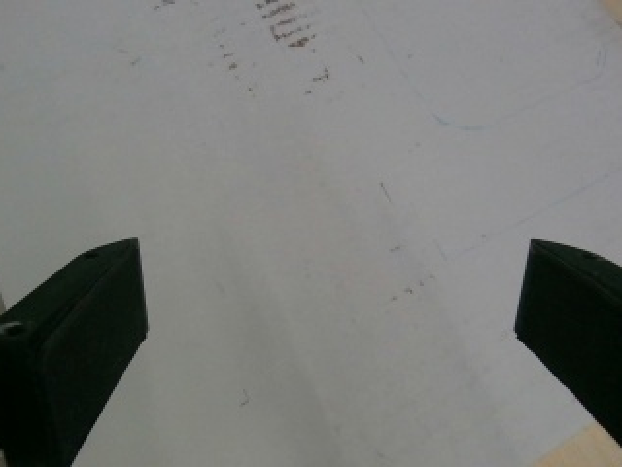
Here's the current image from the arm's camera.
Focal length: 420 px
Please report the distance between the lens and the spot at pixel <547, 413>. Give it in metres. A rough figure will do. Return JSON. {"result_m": 0.26}
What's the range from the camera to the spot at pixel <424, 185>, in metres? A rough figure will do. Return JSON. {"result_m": 0.29}
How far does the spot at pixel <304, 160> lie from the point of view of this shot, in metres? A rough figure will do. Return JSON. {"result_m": 0.29}
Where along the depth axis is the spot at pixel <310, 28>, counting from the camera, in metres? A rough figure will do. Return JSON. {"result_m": 0.32}
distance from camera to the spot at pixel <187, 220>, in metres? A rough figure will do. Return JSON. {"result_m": 0.26}
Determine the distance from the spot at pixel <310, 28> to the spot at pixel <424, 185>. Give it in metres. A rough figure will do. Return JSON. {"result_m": 0.15}
